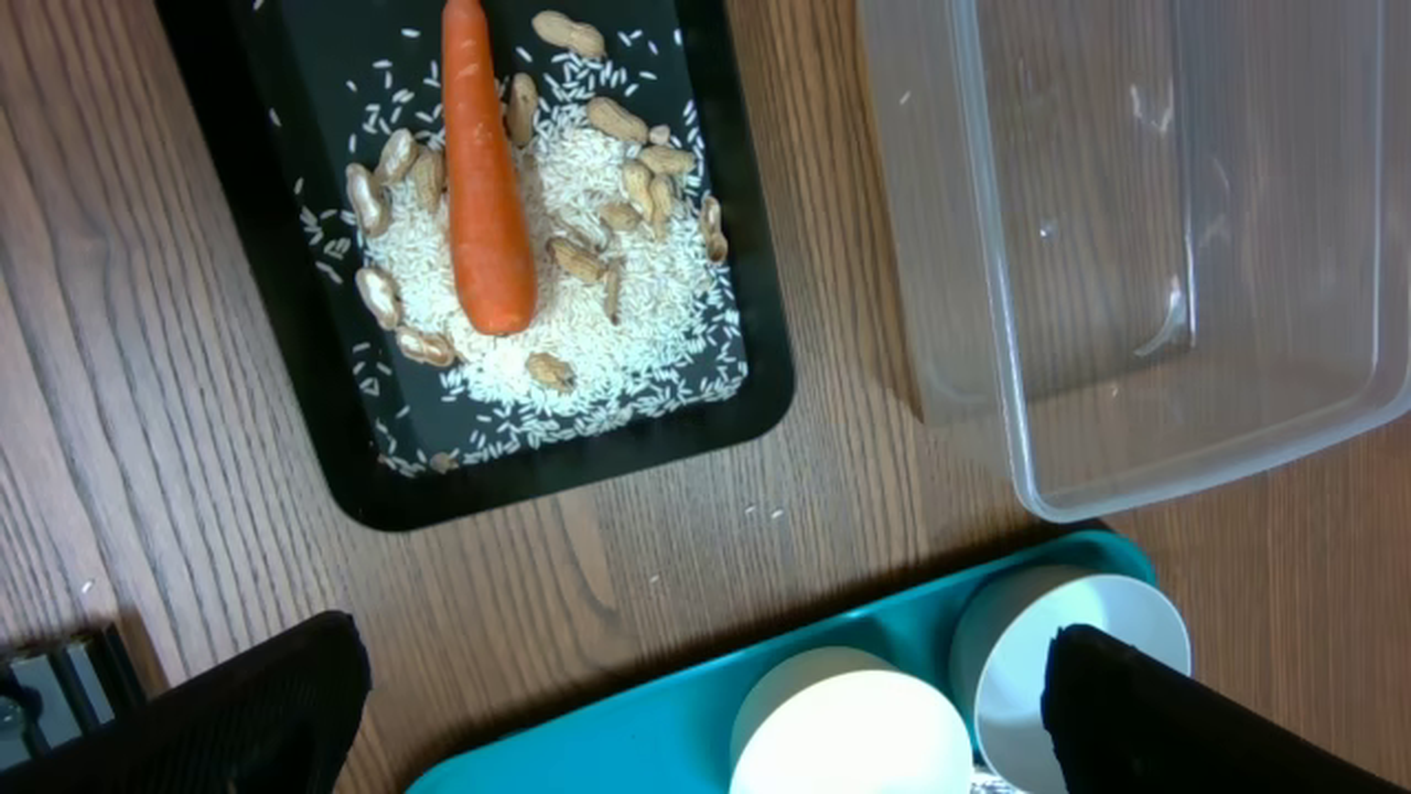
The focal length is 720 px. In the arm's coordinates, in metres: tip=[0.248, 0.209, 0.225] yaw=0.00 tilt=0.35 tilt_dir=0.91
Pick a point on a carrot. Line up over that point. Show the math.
Carrot: pixel (492, 252)
Where the gripper would land: (591, 382)
Error right in the picture ≈ -0.038 m
Error up in the picture ≈ 0.055 m
Picture right, in the arm's axes = (cos(yaw), sin(yaw)) = (cos(0.00), sin(0.00)) = (1.000, 0.000)
Picture up, in the arm's axes = (-sin(yaw), cos(yaw)) = (0.000, 1.000)
Move = error right · picture right + error up · picture up = -0.038 · (1.000, 0.000) + 0.055 · (0.000, 1.000) = (-0.038, 0.055) m
Target = tip + move = (0.248, 0.209) + (-0.038, 0.055) = (0.210, 0.264) m
Length of the move = √((-0.038)² + 0.055²) = 0.067 m
Lined up to begin with (within 0.02 m)? 0.067 ≥ 0.02, so no
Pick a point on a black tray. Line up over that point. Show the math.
Black tray: pixel (237, 45)
Where the gripper would land: (591, 382)
Error right in the picture ≈ -0.129 m
Error up in the picture ≈ 0.130 m
Picture right, in the arm's axes = (cos(yaw), sin(yaw)) = (cos(0.00), sin(0.00)) = (1.000, 0.000)
Picture up, in the arm's axes = (-sin(yaw), cos(yaw)) = (0.000, 1.000)
Move = error right · picture right + error up · picture up = -0.129 · (1.000, 0.000) + 0.130 · (0.000, 1.000) = (-0.129, 0.130) m
Target = tip + move = (0.248, 0.209) + (-0.129, 0.130) = (0.119, 0.339) m
Length of the move = √((-0.129)² + 0.130²) = 0.183 m
Lined up to begin with (within 0.02 m)? 0.183 ≥ 0.02, so no
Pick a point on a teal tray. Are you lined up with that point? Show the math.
Teal tray: pixel (644, 742)
Where the gripper would land: (591, 382)
Error right in the picture ≈ 0.022 m
Error up in the picture ≈ -0.181 m
Picture right, in the arm's axes = (cos(yaw), sin(yaw)) = (cos(0.00), sin(0.00)) = (1.000, 0.000)
Picture up, in the arm's axes = (-sin(yaw), cos(yaw)) = (0.000, 1.000)
Move = error right · picture right + error up · picture up = 0.022 · (1.000, 0.000) + (-0.181) · (0.000, 1.000) = (0.022, -0.181) m
Target = tip + move = (0.248, 0.209) + (0.022, -0.181) = (0.270, 0.028) m
Length of the move = √(0.022² + (-0.181)²) = 0.182 m
Lined up (within 0.02 m)? 0.182 ≥ 0.02, so no
